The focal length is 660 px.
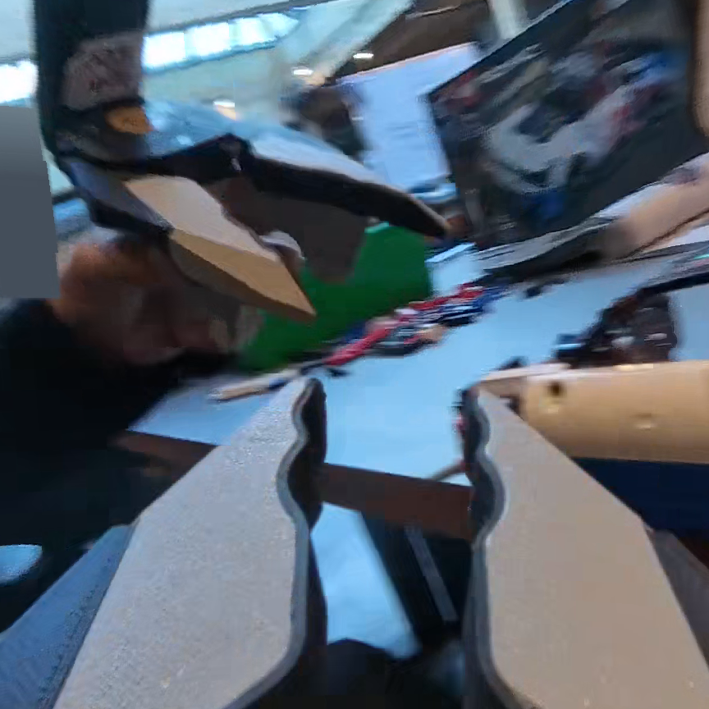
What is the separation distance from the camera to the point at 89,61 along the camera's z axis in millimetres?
305

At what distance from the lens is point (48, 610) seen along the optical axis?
7.8 cm

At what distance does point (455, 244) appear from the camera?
1.41m

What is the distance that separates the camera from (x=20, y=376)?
0.39m

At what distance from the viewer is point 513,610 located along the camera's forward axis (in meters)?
0.08

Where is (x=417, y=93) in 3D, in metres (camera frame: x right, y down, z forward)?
(0.357, -1.336, 3.826)

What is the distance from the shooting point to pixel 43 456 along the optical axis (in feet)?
1.36

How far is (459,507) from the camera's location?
0.933ft

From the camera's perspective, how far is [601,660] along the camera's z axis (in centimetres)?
6.8

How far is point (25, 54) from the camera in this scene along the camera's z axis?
5489mm
